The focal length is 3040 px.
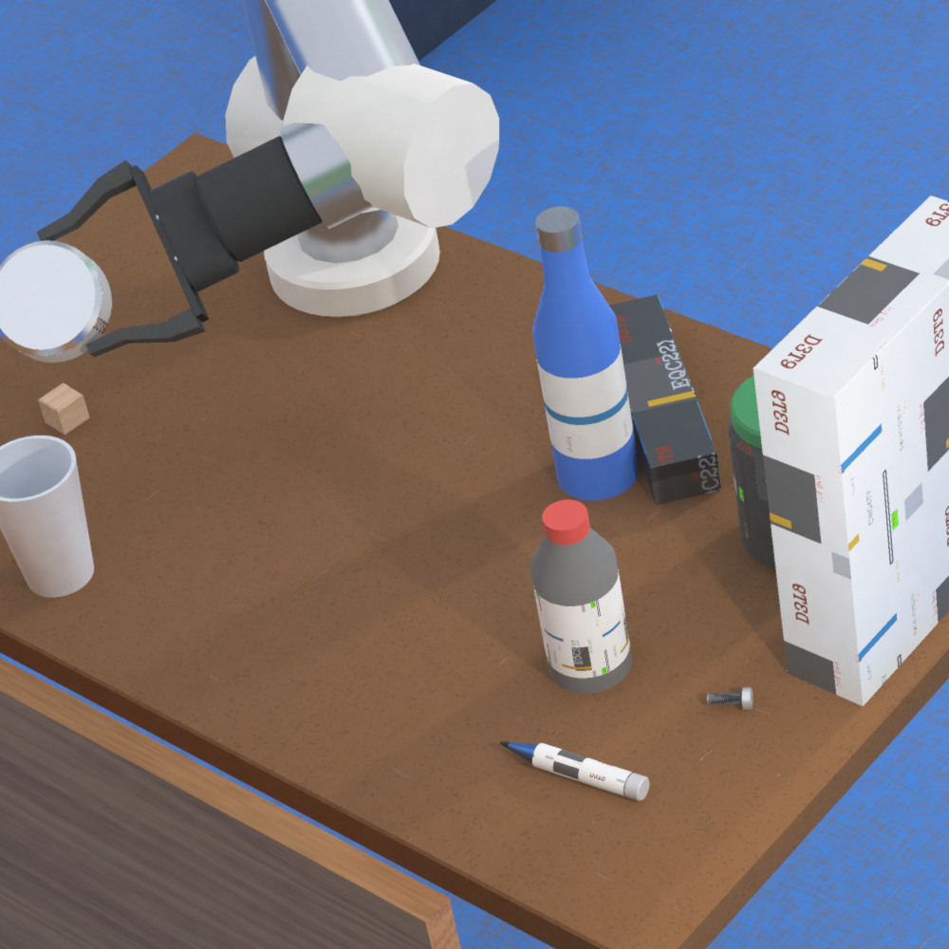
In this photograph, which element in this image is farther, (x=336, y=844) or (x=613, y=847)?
(x=613, y=847)

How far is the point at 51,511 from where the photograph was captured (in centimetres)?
215.1

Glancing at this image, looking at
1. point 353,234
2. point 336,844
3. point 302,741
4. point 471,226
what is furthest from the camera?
point 471,226

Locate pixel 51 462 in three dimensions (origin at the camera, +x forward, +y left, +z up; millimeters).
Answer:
(2197, 306, 9)

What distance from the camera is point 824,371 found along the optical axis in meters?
1.86

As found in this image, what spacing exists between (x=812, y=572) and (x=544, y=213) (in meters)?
0.32

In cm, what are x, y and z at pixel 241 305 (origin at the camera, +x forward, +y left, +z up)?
(244.7, 18.8, 13.6)

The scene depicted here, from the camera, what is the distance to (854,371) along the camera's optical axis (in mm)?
1852

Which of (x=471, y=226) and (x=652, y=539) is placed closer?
(x=652, y=539)

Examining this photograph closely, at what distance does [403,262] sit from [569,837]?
1.994 feet

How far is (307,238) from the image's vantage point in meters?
2.41

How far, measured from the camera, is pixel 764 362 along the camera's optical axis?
1.87m

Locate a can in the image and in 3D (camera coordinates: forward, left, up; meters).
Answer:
(52,301), at (2.190, 0.304, 0.125)

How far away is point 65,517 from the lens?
7.097ft

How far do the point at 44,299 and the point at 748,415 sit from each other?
20.51 inches

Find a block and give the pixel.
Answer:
[64, 408]

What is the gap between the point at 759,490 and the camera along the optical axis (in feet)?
6.79

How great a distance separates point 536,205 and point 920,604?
1758 millimetres

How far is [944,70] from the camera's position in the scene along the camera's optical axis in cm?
380.8
